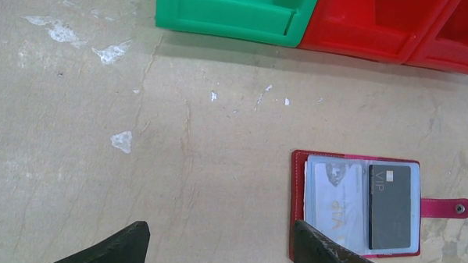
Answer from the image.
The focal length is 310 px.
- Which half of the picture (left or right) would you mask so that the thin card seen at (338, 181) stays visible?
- left
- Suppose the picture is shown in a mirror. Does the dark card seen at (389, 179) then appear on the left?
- yes
